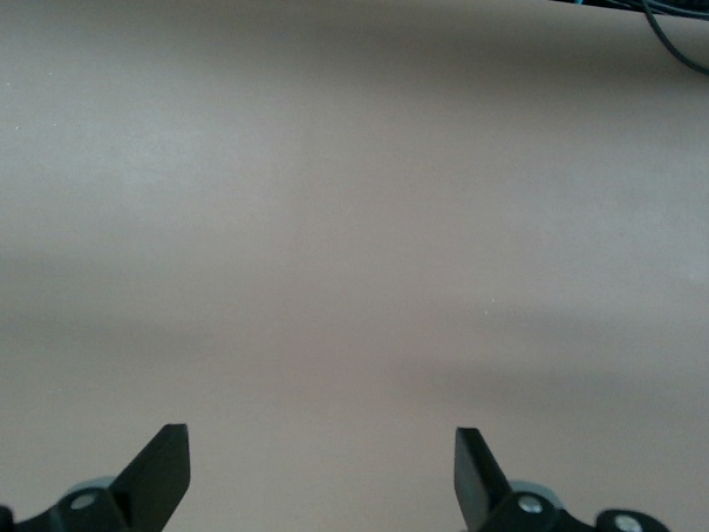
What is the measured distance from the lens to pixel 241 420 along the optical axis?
21.76 inches

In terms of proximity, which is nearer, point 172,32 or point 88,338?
point 172,32

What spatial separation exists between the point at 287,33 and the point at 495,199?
301 millimetres

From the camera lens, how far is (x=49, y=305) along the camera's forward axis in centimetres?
54.5

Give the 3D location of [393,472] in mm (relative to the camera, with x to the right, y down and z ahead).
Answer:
(48, 255, 554)

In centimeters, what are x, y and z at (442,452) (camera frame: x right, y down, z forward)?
(10.8, 22.9, 55.0)

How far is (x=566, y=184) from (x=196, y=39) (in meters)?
0.452

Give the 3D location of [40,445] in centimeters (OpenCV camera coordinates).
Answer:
(-39.4, 22.6, 56.2)

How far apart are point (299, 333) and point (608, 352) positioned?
369 millimetres

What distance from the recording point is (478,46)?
0.506 metres

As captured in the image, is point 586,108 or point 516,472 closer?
point 586,108

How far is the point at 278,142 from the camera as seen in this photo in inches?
20.51

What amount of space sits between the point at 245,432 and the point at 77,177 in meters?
0.364

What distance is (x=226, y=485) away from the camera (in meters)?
0.561

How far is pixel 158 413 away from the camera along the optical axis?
0.554 meters

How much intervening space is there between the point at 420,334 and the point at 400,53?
0.322 m

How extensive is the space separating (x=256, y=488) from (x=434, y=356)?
0.909 feet

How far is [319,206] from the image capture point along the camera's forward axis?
20.73 inches

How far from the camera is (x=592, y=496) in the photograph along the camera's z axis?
550 mm

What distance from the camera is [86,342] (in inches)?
21.58
